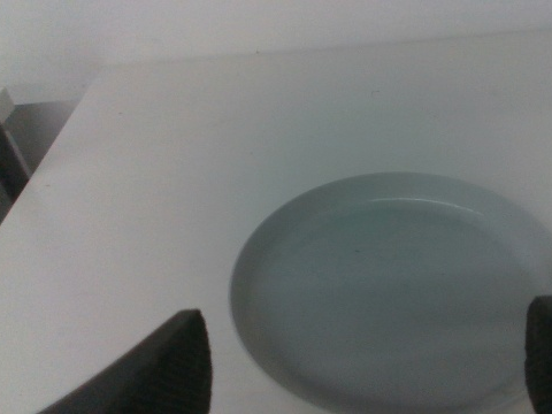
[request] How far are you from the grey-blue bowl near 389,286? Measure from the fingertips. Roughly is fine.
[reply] 19 cm
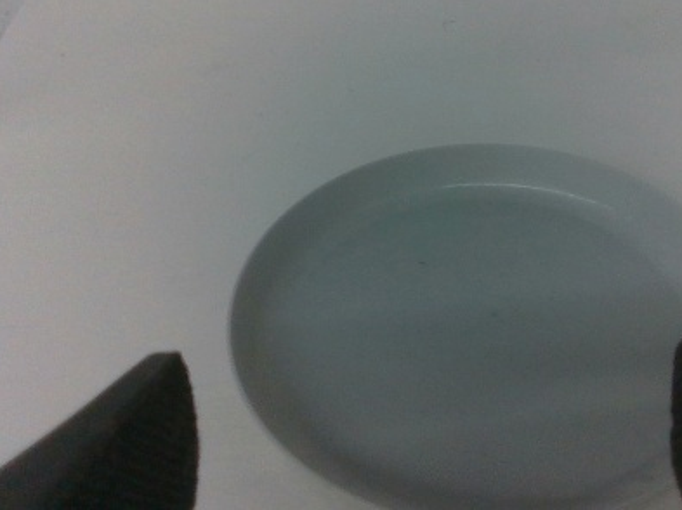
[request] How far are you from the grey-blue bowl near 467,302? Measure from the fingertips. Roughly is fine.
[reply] 19 cm
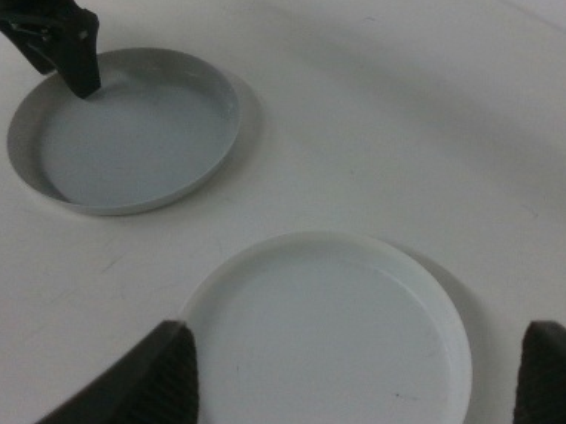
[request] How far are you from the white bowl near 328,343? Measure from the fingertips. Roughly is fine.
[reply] 32 cm
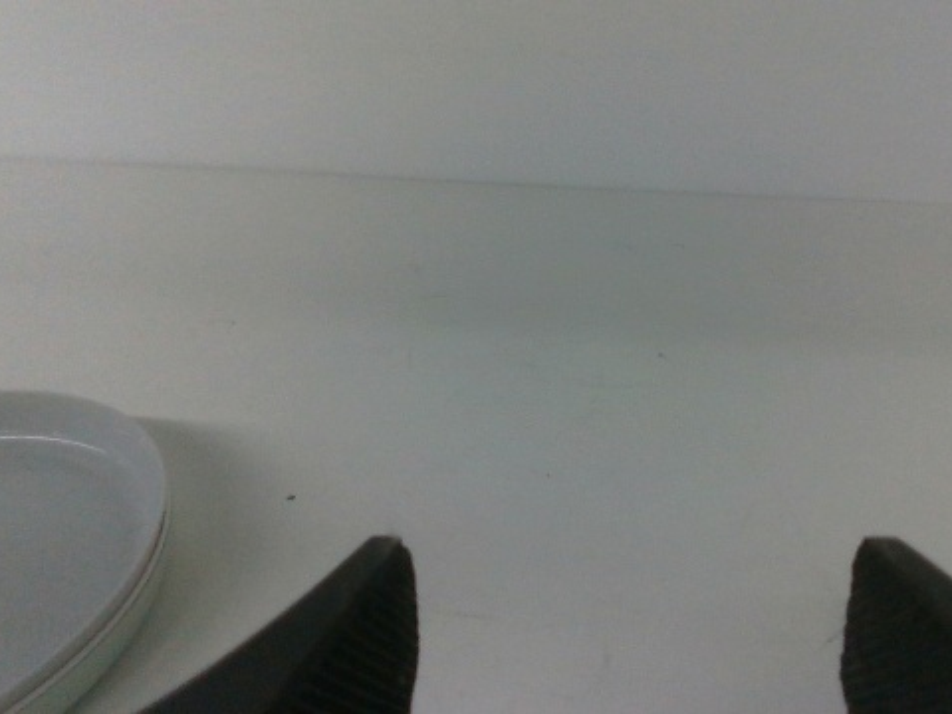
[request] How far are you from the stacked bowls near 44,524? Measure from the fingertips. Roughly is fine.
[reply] 30 cm
